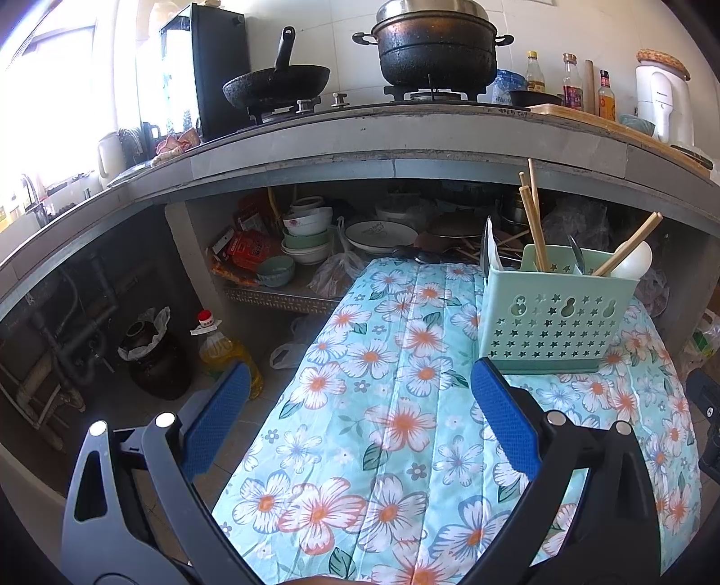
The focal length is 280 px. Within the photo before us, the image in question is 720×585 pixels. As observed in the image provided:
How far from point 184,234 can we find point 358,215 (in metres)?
0.593

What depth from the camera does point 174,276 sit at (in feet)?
3.545

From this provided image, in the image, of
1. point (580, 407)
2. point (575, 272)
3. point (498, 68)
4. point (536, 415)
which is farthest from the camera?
point (498, 68)

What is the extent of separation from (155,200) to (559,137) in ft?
3.177

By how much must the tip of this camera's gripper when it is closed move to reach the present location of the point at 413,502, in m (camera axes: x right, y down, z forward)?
(0.044, 0.150, 0.049)

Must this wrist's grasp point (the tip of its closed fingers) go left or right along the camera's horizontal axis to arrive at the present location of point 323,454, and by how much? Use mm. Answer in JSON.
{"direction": "left", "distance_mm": 36}

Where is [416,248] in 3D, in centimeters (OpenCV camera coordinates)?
(11.0, -7.6, 54.6)

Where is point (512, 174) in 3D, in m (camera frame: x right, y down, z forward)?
(0.228, -0.169, 0.349)

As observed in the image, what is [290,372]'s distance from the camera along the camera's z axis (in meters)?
0.934

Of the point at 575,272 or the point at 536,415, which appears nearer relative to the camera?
the point at 536,415

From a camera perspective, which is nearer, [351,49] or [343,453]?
[343,453]

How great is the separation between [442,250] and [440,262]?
5.14 inches

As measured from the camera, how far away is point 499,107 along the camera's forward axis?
279 millimetres

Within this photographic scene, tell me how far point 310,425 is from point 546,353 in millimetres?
274

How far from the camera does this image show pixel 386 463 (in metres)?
0.215

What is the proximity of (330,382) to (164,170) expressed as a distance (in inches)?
24.66

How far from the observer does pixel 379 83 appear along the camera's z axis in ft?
2.446

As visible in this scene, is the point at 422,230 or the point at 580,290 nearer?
the point at 580,290

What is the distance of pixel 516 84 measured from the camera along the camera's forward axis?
0.558 m

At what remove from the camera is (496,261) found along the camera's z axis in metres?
0.237

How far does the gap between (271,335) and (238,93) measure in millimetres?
852

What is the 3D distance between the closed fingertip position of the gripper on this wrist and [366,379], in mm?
188

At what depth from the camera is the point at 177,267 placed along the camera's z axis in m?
1.075

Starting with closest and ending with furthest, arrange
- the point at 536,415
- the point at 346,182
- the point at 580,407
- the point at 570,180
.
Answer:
the point at 536,415
the point at 580,407
the point at 570,180
the point at 346,182

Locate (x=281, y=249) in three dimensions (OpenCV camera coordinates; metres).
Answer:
(-0.252, -0.115, 0.831)

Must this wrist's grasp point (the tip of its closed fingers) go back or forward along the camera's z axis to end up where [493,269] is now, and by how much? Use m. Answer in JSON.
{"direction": "forward", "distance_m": 0.101}

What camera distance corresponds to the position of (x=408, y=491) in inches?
7.51
